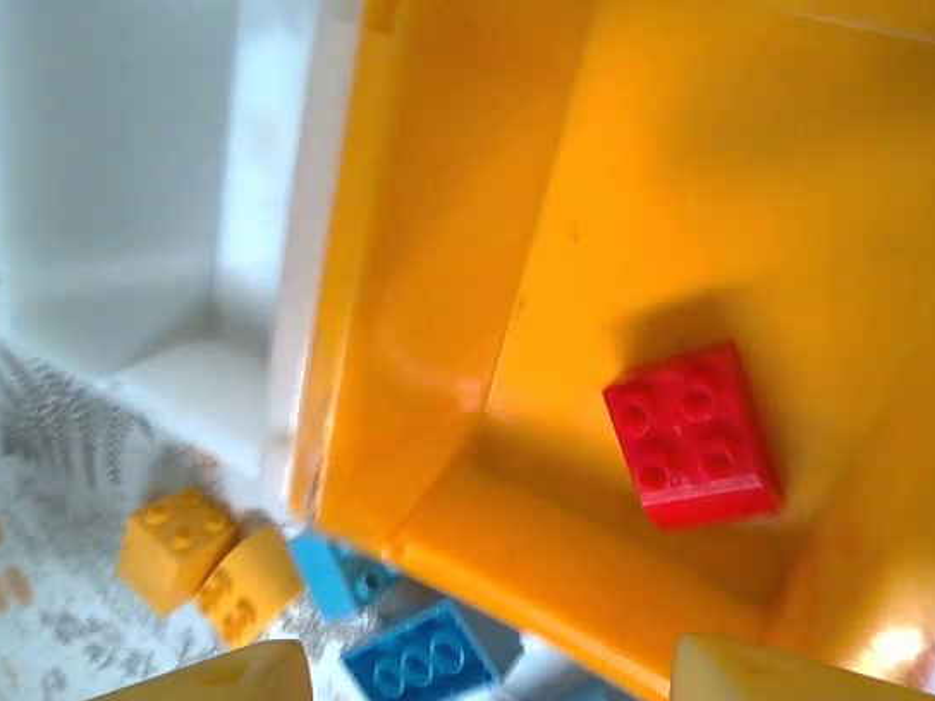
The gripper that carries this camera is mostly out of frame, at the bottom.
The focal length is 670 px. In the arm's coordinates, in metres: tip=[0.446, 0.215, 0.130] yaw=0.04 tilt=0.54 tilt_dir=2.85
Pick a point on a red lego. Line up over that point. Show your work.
Red lego: at (693, 433)
Going straight down, the gripper lands at: (661, 467)
Offset right in the image: about 0.007 m
Offset up in the image: about 0.010 m
Image right, in the arm's axes = (cos(yaw), sin(yaw)) = (cos(0.04), sin(0.04)) = (0.999, 0.040)
Image up, in the arm's axes = (-sin(yaw), cos(yaw)) = (-0.040, 0.999)
Move = offset right * image right + offset up * image up = 0.007 * (0.999, 0.040) + 0.010 * (-0.040, 0.999) = (0.007, 0.010) m
New position = tip + move = (0.446, 0.215) + (0.007, 0.010) = (0.453, 0.225) m
Distance to move = sqrt(0.007^2 + 0.010^2) = 0.012 m
Lined up already (within 0.02 m)? 0.012 < 0.02, so yes
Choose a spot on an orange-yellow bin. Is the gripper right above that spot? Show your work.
Orange-yellow bin: at (822, 207)
Going straight down, the gripper lands at: (661, 467)
Offset right in the image: about 0.030 m
Offset up in the image: about 0.063 m
Image right, in the arm's axes = (cos(yaw), sin(yaw)) = (cos(0.04), sin(0.04)) = (0.999, 0.040)
Image up, in the arm's axes = (-sin(yaw), cos(yaw)) = (-0.040, 0.999)
Move = offset right * image right + offset up * image up = 0.030 * (0.999, 0.040) + 0.063 * (-0.040, 0.999) = (0.027, 0.064) m
New position = tip + move = (0.446, 0.215) + (0.027, 0.064) = (0.473, 0.279) m
Distance to move = sqrt(0.027^2 + 0.064^2) = 0.069 m
Lined up (within 0.02 m)? 0.069 >= 0.02, so no
